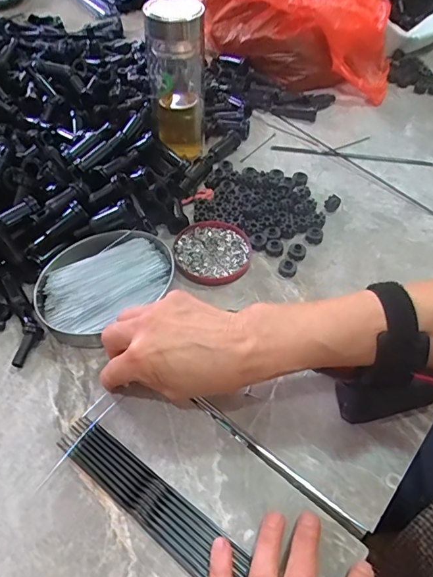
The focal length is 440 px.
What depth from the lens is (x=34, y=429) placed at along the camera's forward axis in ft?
1.152

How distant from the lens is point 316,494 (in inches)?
12.92

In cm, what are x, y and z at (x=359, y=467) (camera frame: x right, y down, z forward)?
(11.0, 13.8, 34.2)

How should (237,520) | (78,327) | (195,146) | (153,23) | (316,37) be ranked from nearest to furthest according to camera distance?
(237,520) < (78,327) < (153,23) < (195,146) < (316,37)

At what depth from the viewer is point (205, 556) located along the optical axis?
29.9 cm

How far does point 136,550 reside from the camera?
0.302m

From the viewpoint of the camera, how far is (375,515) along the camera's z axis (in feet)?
1.050

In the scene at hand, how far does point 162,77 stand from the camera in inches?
20.64

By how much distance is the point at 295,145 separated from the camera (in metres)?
0.607

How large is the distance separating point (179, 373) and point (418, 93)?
2.081 ft

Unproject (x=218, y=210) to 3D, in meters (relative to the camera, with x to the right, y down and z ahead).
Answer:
(0.003, -0.089, 0.506)

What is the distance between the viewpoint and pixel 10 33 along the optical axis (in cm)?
67.1

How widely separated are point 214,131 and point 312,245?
22.7 centimetres

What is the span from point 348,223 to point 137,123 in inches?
11.14

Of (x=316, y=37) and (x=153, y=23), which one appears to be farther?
(x=316, y=37)

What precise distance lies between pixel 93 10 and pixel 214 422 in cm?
84.2

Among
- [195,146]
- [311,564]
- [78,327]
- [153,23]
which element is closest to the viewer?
[311,564]

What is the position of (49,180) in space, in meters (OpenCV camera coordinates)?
(-0.180, -0.117, 0.476)

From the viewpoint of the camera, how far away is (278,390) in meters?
0.378

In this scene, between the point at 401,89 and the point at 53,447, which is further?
the point at 401,89

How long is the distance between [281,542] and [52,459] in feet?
0.584

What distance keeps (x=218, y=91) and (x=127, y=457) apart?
52.7 cm

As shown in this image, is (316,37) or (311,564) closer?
(311,564)
